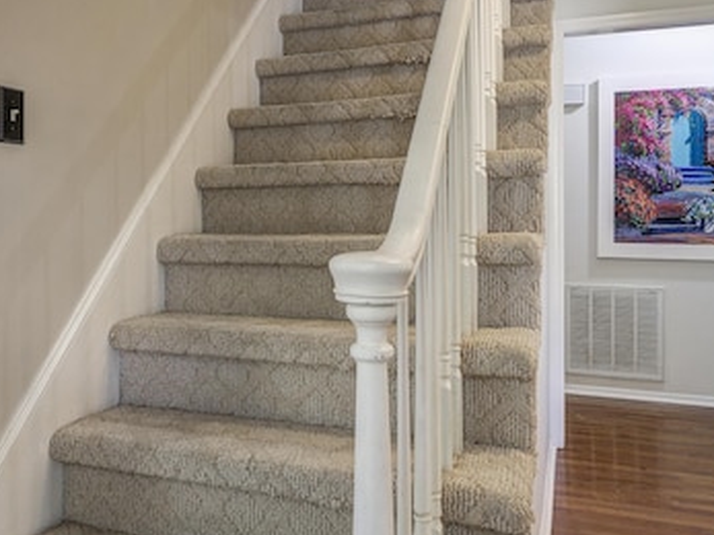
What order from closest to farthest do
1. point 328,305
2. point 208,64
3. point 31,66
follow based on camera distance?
point 31,66
point 328,305
point 208,64

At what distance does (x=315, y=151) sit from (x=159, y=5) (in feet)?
2.25

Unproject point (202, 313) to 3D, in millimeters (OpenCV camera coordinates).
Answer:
(-443, 130, 1968)

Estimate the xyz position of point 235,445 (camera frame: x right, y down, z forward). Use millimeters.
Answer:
(-261, 375, 1487)

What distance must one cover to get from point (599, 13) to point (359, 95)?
145cm

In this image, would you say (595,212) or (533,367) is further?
(595,212)

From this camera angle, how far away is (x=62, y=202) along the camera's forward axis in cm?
160

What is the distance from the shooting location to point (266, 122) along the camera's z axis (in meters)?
2.38

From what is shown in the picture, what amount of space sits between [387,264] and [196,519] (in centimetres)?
92

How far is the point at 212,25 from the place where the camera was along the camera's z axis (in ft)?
7.64

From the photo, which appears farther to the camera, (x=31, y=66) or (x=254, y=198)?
(x=254, y=198)

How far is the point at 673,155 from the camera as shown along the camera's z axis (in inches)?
169

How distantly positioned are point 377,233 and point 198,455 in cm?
86

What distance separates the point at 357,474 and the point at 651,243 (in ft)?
12.7

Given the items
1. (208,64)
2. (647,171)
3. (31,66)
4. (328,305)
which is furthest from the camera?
(647,171)

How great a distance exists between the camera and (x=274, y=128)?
240 centimetres

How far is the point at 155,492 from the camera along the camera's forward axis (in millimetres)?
1501

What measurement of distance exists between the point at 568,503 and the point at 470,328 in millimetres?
1493

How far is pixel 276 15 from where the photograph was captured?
2.85 metres

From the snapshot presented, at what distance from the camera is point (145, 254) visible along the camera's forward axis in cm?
192

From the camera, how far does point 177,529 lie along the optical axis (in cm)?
150

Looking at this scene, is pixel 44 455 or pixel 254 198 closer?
pixel 44 455

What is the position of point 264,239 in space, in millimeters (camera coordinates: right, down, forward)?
(-262, -79, 1933)
